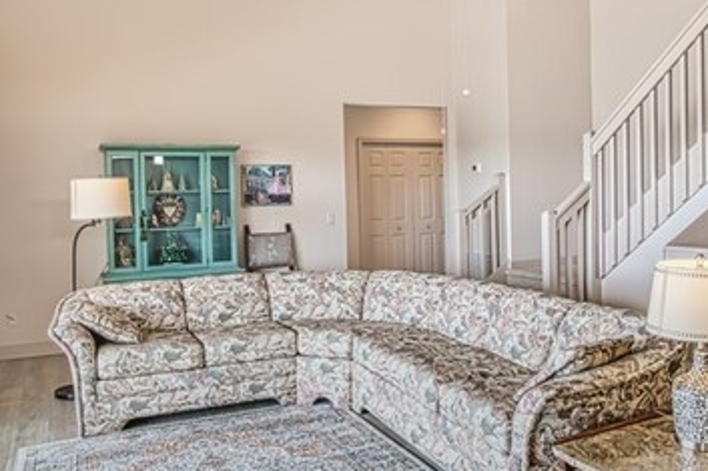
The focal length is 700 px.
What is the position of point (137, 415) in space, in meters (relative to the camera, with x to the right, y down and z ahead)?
(-1.26, 1.06, 4.29)

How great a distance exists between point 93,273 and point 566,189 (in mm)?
4588

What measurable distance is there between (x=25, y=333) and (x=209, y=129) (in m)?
2.41

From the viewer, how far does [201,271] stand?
6492 millimetres

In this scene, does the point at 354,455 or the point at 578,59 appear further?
the point at 578,59

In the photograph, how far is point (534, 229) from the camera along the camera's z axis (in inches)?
270

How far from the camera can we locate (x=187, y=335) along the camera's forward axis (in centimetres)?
462

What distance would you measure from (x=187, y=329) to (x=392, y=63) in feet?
12.7

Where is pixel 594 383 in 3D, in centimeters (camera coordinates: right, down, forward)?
(92, 56, 262)

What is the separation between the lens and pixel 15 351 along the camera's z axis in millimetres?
6373

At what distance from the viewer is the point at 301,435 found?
3942 mm

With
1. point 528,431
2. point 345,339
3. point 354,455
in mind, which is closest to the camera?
point 528,431

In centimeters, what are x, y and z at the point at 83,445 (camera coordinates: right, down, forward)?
(-147, 115, 404)

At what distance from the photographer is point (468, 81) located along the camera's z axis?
291 inches

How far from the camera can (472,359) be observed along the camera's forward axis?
12.0 feet

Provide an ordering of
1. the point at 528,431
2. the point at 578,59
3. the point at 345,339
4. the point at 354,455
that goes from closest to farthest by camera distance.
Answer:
the point at 528,431 → the point at 354,455 → the point at 345,339 → the point at 578,59

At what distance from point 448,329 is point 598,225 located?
4.82 ft

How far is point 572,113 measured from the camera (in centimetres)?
691

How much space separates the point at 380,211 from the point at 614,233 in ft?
14.0

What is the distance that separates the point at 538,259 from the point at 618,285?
1.95m

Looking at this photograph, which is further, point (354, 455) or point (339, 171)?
point (339, 171)

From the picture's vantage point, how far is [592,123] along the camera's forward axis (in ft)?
22.6

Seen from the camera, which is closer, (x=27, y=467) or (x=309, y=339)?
(x=27, y=467)
